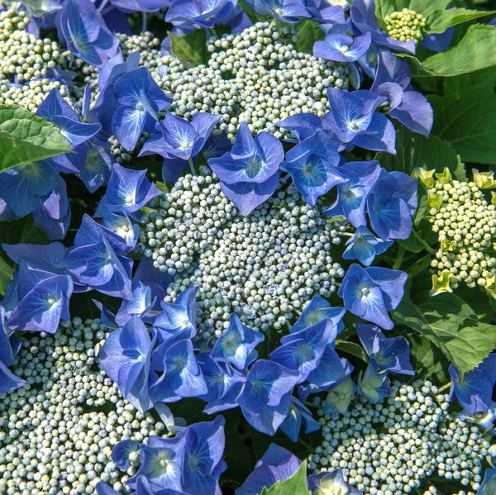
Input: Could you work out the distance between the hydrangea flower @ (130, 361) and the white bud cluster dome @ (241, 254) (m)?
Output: 0.075
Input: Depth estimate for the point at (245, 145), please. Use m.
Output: 0.470
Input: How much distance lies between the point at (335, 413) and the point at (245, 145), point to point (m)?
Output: 0.141
